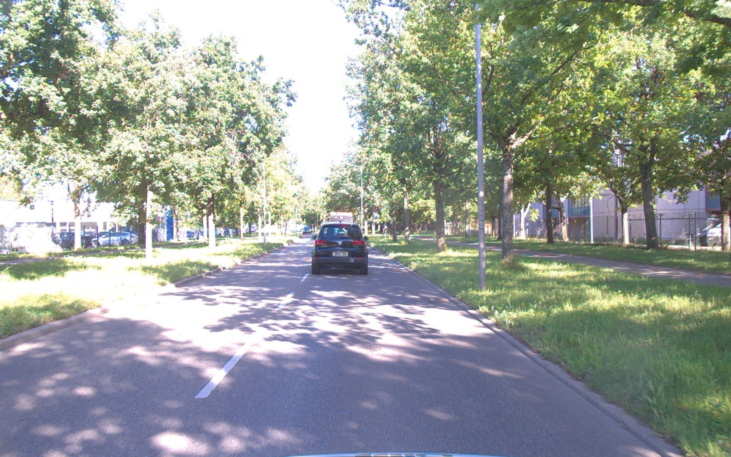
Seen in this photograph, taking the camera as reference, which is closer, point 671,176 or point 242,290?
point 242,290

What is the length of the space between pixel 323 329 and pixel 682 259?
1541 cm

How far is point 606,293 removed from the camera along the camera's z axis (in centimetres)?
1238

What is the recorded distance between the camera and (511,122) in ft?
58.9

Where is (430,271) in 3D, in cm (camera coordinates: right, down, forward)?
(183, 139, 1899)

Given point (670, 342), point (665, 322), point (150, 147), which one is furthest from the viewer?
point (150, 147)

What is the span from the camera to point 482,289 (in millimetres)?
13592

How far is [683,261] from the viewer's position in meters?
19.5

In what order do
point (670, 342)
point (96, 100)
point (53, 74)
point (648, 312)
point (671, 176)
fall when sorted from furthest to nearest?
point (671, 176) > point (96, 100) > point (53, 74) > point (648, 312) > point (670, 342)

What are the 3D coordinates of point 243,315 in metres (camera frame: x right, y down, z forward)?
(-2.31, 1.55, 11.06)

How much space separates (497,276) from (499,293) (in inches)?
145

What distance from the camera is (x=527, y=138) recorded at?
1890cm

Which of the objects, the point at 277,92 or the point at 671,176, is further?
the point at 277,92

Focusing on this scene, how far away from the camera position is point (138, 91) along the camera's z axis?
14.3 m

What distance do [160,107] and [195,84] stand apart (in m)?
1.62

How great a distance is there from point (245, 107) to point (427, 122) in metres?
11.4

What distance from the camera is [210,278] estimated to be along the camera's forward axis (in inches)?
790

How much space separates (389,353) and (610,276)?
933 centimetres

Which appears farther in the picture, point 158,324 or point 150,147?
point 150,147

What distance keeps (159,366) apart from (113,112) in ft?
33.9

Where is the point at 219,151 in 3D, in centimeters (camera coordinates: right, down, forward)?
(-824, -379, 3331)

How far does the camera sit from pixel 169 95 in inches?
928

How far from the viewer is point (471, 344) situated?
821 cm
